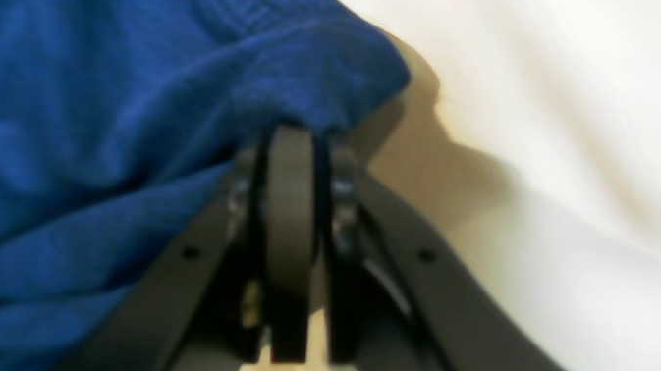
<question>Could you work out the distance between the white table located at [658, 107] and point [566, 302]? Roughly is fine.</question>
<answer>0.05 m</answer>
<question>The white table located at [658, 107] is how far from the camera? Roughly is fine.</question>
<answer>0.13 m</answer>
<question>Say which is more distant from the camera: point [438, 161] or point [383, 342].</question>
<answer>point [438, 161]</answer>
<question>If you measured straight from point [522, 200] to point [173, 54] with a ruler, what would you get? Roughly is fine.</question>
<answer>0.10 m</answer>
<question>How far from the camera would you say point [173, 54] is? Roughly is fine.</question>
<answer>0.15 m</answer>
<question>What's the distance to point [566, 302] from the camera position? Roughly is fine.</question>
<answer>0.14 m</answer>
<question>Report the point-to-point distance between point [383, 342] and point [438, 161]. Roughly is fine.</question>
<answer>0.07 m</answer>
<question>Range to point [611, 265]? Roughly is fine.</question>
<answer>0.14 m</answer>
